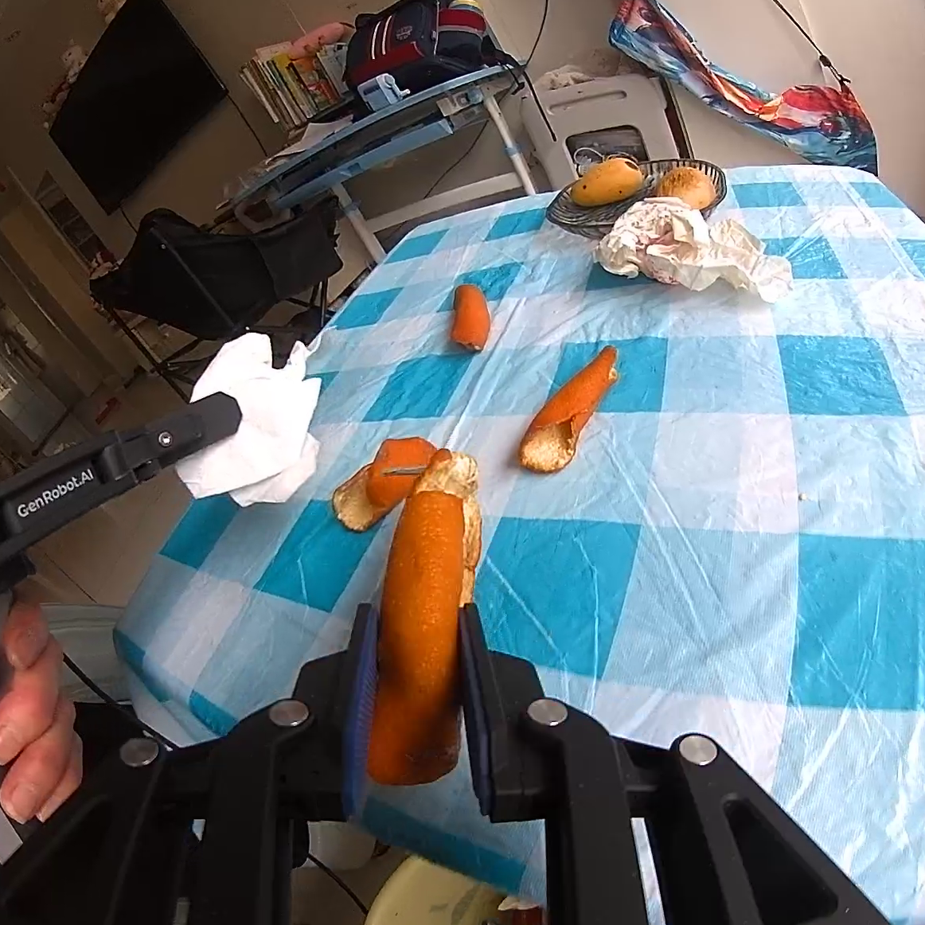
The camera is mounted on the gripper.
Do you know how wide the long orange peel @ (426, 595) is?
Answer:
1.9cm
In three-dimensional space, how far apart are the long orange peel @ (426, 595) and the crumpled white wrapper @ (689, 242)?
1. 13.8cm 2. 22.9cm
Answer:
2
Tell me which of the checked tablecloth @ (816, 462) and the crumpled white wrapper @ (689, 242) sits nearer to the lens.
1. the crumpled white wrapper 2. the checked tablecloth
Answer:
2
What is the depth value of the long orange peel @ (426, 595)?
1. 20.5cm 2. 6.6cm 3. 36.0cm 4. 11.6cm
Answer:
4
